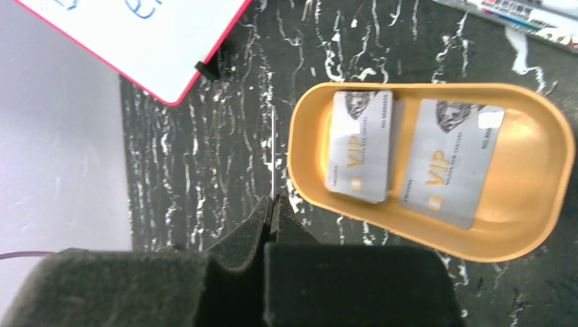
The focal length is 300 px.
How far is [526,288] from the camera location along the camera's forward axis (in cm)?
18.9

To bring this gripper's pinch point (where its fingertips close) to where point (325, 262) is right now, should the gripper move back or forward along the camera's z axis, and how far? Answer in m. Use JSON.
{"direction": "back", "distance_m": 0.117}

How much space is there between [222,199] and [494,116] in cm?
35.2

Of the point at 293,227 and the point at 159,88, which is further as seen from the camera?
the point at 159,88

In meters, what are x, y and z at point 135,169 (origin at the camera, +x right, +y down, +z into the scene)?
(-0.371, 0.008, 0.708)

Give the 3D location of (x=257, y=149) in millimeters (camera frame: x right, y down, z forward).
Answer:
(-40, -21, 372)

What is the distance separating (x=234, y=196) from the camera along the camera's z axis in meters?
0.42

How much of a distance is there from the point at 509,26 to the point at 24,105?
868 mm

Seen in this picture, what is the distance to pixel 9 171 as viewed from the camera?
63.9cm

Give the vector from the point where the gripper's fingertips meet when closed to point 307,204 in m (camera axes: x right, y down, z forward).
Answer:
(0.027, 0.023, 0.170)

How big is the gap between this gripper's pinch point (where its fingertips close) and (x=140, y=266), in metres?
0.12

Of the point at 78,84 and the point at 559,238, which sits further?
the point at 78,84

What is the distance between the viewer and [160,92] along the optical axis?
460mm

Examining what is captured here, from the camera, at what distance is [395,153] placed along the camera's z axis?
235 mm

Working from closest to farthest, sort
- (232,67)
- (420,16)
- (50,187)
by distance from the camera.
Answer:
(420,16) → (232,67) → (50,187)

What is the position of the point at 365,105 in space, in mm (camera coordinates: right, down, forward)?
(60, -48, 233)

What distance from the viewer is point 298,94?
31.7 centimetres

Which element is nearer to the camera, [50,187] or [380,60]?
[380,60]

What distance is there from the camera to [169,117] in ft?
1.80

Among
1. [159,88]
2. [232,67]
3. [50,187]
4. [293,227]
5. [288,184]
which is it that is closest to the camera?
[293,227]

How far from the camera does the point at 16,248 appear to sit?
65.0 cm

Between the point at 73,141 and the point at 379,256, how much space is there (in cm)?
87.4

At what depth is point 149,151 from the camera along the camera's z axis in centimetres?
63.2

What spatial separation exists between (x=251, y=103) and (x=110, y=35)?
0.22 meters

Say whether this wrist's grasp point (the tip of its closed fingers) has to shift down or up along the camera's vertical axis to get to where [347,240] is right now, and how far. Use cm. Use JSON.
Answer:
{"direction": "down", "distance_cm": 5.4}

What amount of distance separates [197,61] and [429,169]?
317 mm

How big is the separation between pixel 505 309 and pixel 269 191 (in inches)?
9.69
